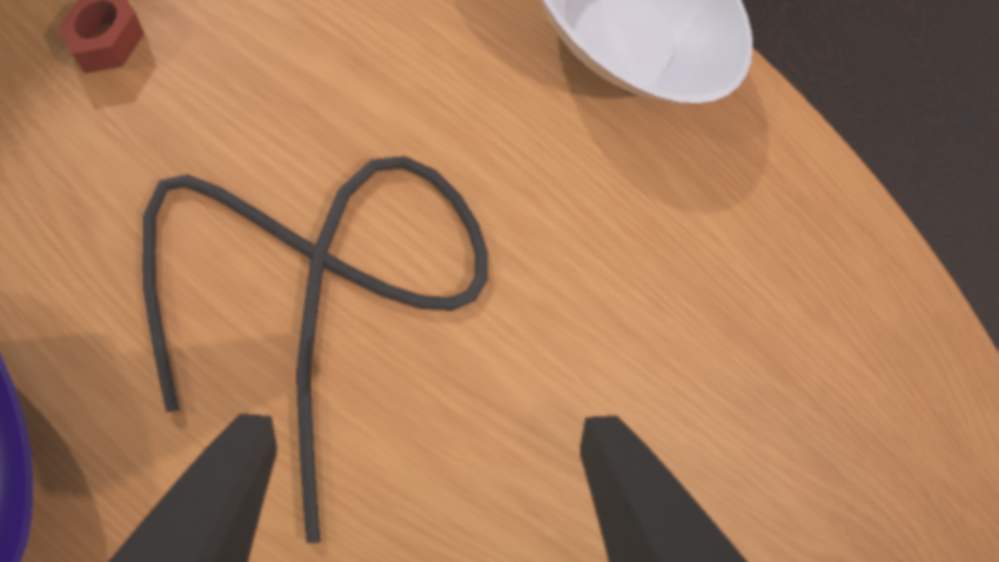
Operator: 60 millimetres forward along the gripper axis — would that still leave it short of the nut?
[a] No [b] Yes
Robot: [b]
Operator: how to center the jaws on the nut? left or right, up or down, how much
[a] 148 millimetres to the left; 114 millimetres down [b] 148 millimetres to the left; 114 millimetres up [c] 148 millimetres to the right; 114 millimetres down [d] 148 millimetres to the right; 114 millimetres up
Robot: [b]
Operator: How much lateral travel brings the tool tip in line with the bowl at (x=641, y=2)?
[a] 111 millimetres to the left [b] 111 millimetres to the right
Robot: [b]
Operator: How far is the fingertip position from point (x=174, y=82)?
[a] 325 millimetres [b] 176 millimetres [c] 599 millimetres
Robot: [b]
Operator: With 300 millimetres more along my pointing direction, would I still be short of the bowl at (x=641, y=2)?
[a] No [b] Yes
Robot: [a]
Operator: Determine whether point (x=796, y=439) is within 100 millimetres of the end-effector fingertips.
[a] Yes [b] No
Robot: [b]
Operator: How far left or right, up or down, and forward or back must the fingertips move to reach point (x=117, y=204)?
[a] 122 millimetres to the right; 36 millimetres down; 84 millimetres forward [b] 122 millimetres to the left; 36 millimetres down; 84 millimetres forward [c] 122 millimetres to the left; 36 millimetres up; 84 millimetres forward [d] 122 millimetres to the right; 36 millimetres up; 84 millimetres forward
Robot: [c]
Operator: Which way, up or down in the wrist camera picture, should the jaws move so they point straight at the bowl at (x=641, y=2)?
[a] down [b] up
Robot: [b]
